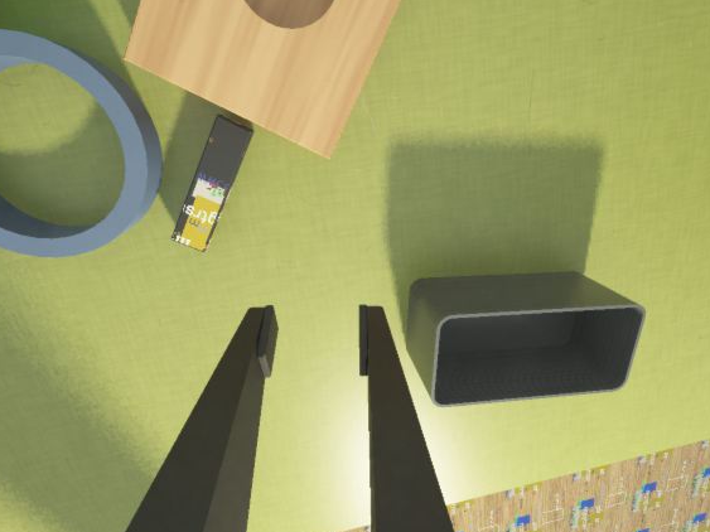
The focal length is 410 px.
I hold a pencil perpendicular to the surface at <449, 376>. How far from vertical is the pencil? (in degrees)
90
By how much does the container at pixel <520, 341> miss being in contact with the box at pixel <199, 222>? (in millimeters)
118
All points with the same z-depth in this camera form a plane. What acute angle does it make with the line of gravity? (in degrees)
69
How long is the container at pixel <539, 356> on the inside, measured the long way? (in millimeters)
116
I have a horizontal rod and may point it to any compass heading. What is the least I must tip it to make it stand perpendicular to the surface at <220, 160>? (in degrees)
90
